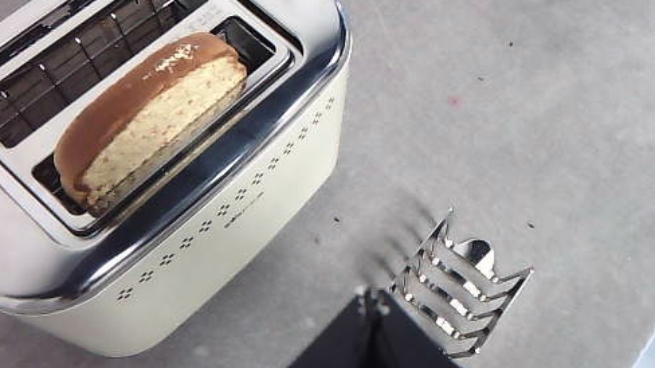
[request] What is the maximum extent of the bread at (128, 132) in millimeters?
[reply] Somewhere around 102mm.
[request] Tell me how far into the scene the toaster at (113, 280) sits, measured from the camera. Answer in millimeters.
[reply] About 301mm from the camera.
[request] Give me the direct distance from the toaster at (113, 280) to the bread at (128, 132). Answer in millimeters.
[reply] It comes to 77mm.
[request] Where along the depth axis is the bread at (128, 132), counting from the camera in millimeters?
[reply] It's 276mm away.
